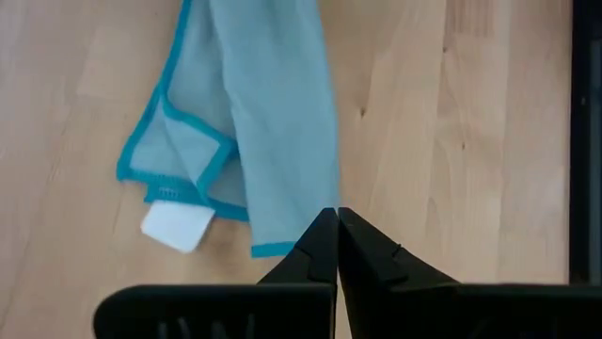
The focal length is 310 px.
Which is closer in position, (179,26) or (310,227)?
(310,227)

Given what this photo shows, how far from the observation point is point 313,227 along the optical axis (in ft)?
0.280

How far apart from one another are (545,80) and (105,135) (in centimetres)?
30.3

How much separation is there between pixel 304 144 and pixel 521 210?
0.486 feet

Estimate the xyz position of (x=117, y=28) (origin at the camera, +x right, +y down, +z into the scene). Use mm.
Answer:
(-128, -98, 206)

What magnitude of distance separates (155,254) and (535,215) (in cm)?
24.2

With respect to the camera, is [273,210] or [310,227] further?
[273,210]

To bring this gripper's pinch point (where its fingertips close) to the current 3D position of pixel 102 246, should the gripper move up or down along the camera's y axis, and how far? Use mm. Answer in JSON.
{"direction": "down", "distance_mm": 25}

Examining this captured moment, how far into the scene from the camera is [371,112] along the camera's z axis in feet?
0.669

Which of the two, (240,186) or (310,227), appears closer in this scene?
(310,227)

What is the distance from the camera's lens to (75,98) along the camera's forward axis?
0.643 feet

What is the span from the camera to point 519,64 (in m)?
0.216

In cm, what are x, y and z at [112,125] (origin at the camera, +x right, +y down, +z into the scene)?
(-12.3, -3.0, 19.4)

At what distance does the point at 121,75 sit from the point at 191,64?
0.047 meters

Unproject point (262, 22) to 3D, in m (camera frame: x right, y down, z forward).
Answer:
(-0.027, -0.101, 0.203)

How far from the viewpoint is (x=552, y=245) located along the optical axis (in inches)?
7.63

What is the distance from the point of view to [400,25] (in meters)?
0.217

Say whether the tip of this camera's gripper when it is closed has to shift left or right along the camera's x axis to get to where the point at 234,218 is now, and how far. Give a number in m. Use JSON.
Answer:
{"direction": "left", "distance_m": 0.052}

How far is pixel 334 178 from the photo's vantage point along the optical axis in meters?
0.193

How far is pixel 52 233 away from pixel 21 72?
109 mm

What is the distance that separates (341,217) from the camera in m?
0.093

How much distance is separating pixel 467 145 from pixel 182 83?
0.635 ft

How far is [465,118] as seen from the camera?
20.7 cm

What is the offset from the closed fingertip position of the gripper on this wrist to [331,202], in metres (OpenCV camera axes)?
(0.007, 0.000, 0.080)

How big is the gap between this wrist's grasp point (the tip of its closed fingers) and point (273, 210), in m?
0.078
